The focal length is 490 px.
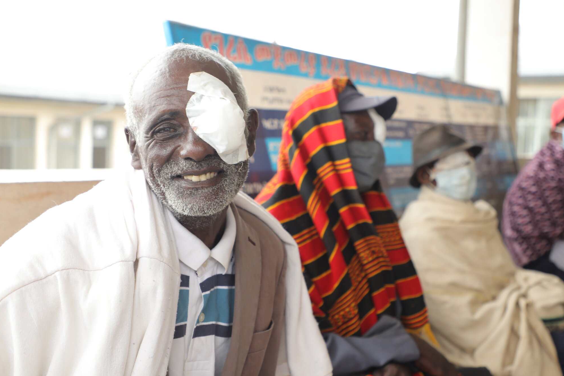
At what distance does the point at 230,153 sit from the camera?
3.94ft

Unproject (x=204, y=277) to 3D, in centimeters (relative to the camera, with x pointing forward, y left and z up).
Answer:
(129, 20, -24)

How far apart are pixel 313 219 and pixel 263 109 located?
2.88 feet

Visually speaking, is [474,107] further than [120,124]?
No

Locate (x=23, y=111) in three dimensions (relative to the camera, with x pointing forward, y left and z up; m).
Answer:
(4.32, 2.21, 0.65)

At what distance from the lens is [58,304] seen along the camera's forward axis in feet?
3.23

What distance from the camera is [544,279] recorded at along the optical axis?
2571 millimetres

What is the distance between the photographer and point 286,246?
58.7 inches

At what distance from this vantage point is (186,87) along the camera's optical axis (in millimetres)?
1181

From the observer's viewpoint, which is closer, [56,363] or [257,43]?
[56,363]

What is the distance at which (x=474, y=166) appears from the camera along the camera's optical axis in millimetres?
2551

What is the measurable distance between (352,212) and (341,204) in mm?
66

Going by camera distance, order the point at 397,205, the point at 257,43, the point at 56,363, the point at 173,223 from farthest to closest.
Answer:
the point at 397,205 → the point at 257,43 → the point at 173,223 → the point at 56,363

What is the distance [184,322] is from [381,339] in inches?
32.3

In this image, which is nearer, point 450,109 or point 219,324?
point 219,324

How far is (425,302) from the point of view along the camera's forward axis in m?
2.21

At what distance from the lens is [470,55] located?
16.5ft

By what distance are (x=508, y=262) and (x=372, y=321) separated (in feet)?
3.86

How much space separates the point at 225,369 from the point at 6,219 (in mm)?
1004

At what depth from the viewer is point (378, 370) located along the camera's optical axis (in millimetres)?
1669

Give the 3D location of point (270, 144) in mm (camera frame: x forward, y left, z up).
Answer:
(2468, 55, 221)

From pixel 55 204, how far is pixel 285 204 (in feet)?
2.58

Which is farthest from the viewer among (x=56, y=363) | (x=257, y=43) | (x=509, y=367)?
(x=257, y=43)
